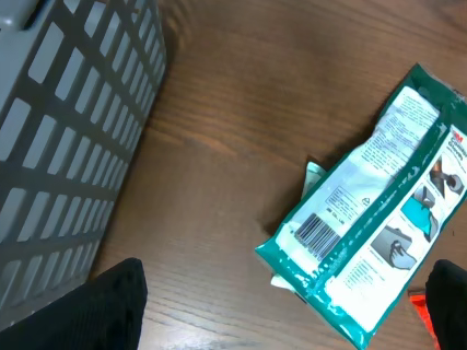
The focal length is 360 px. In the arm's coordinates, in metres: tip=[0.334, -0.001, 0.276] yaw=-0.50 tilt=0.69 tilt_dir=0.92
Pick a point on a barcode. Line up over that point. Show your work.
Barcode: at (313, 229)
Going straight down, the gripper lands at: (247, 247)
Offset right in the image ≈ 0.062 m
Offset up in the image ≈ 0.019 m
Image right, in the arm's axes = (cos(yaw), sin(yaw)) = (cos(-0.50), sin(-0.50)) = (0.878, -0.479)
Image up, in the arm's axes = (-sin(yaw), cos(yaw)) = (0.479, 0.878)
Move = offset right × image right + offset up × image up = 0.062 × (0.878, -0.479) + 0.019 × (0.479, 0.878) = (0.064, -0.013) m
New position = tip + move = (0.334, -0.001) + (0.064, -0.013) = (0.398, -0.014) m
Distance to move = √(0.064² + (-0.013)²) = 0.065 m
Already lined up (within 0.02 m)? 0.065 ≥ 0.02, so no
